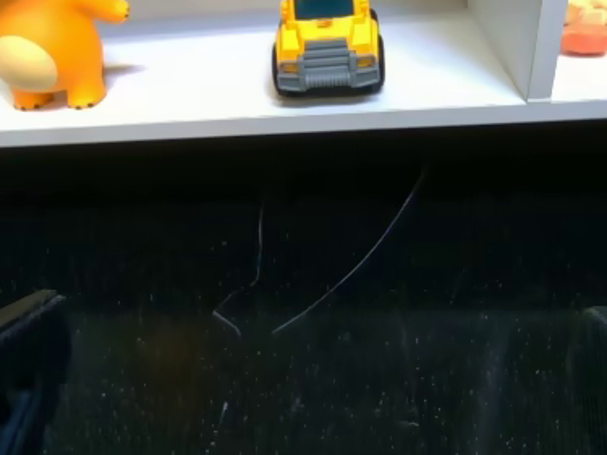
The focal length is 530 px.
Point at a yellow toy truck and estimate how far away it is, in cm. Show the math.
Location: (327, 51)
Endpoints: (280, 22), (375, 18)
Span in the image = √((375 - 280)² + (22 - 18)²) = 95 px
Physical span ≈ 5.3 cm
Depth = focal length × physical span / span in the image = 530 × 5.3 / 95 = 29.6 cm
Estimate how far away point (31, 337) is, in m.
0.086
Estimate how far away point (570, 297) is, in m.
0.284
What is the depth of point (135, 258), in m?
0.347
